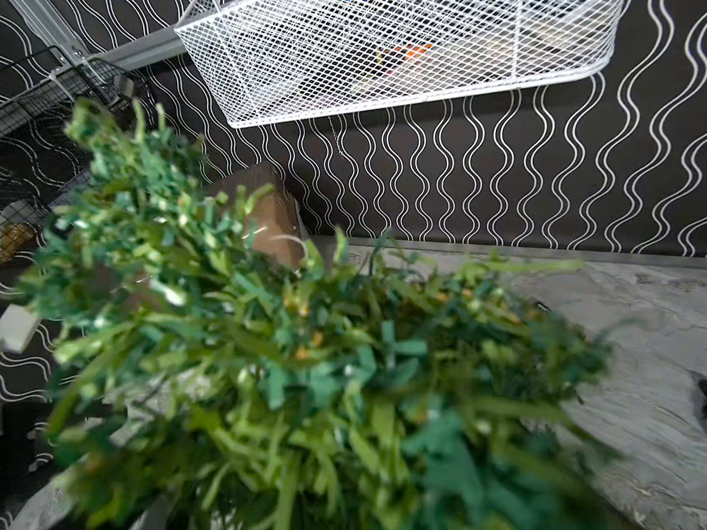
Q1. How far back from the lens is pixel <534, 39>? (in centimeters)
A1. 21.8

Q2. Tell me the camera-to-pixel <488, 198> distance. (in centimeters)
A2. 49.3

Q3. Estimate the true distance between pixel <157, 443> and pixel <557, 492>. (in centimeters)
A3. 8.9

